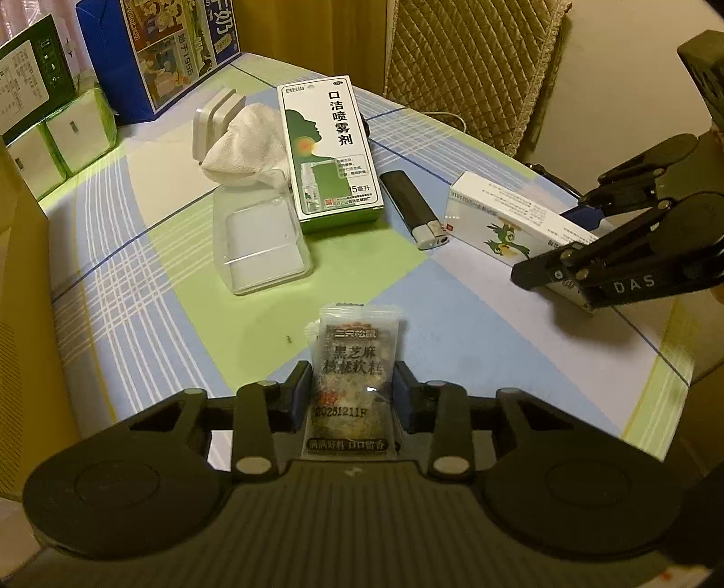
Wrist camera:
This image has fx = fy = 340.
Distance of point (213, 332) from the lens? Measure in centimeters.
19 centimeters

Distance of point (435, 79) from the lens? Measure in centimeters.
69 centimeters

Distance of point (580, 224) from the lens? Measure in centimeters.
18 centimeters

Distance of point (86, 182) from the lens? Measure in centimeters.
30 centimeters

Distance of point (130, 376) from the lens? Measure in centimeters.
17 centimeters

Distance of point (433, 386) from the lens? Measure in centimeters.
10 centimeters

